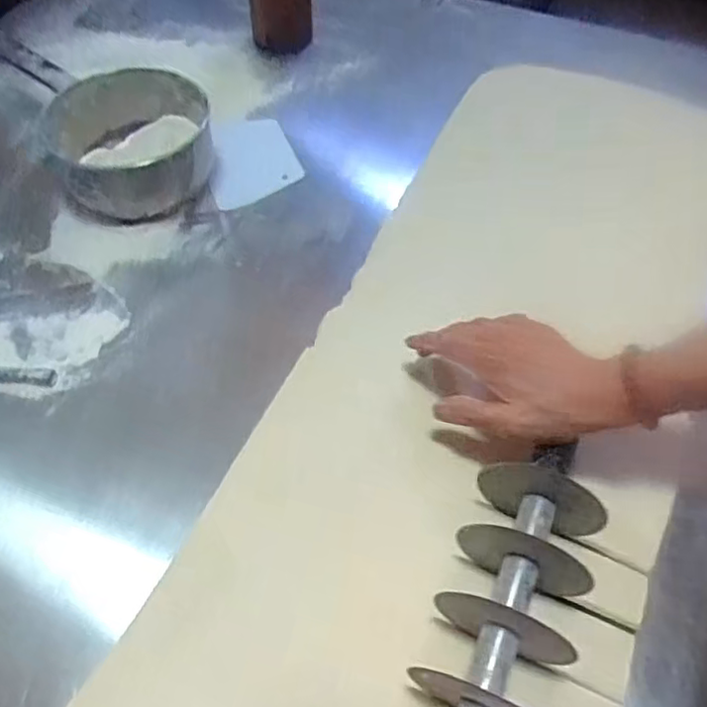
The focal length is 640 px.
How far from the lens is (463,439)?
0.506 metres

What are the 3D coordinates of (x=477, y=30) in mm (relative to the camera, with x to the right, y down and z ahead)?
(181, -471, 932)

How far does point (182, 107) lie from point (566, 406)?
0.534 metres

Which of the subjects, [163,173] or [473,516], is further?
[163,173]

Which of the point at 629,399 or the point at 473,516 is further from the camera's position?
the point at 473,516

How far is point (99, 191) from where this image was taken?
2.038 ft

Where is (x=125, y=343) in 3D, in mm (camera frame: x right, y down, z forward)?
(-207, -9, 580)

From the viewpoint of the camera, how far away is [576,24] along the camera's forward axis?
0.873 m

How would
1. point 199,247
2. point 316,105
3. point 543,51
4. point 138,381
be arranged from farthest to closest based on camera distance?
point 543,51
point 316,105
point 199,247
point 138,381

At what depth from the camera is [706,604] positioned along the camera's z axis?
0.447 metres

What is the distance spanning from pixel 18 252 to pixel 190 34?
1.355 ft

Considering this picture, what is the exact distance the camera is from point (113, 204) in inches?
24.95

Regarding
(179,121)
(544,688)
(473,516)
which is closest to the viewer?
(544,688)

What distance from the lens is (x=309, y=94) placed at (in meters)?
0.834

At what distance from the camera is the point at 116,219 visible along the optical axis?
64.9cm

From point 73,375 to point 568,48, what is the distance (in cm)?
80.0

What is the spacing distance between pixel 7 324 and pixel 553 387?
18.94 inches

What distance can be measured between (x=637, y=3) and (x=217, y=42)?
1.252 metres

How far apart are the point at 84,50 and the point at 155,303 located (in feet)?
1.505

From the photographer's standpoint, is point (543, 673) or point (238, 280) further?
point (238, 280)

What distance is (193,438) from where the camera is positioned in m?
0.585

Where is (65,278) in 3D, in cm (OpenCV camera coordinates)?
(-27.8, -7.2, 61.8)

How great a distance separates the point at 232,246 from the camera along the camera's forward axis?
626 millimetres
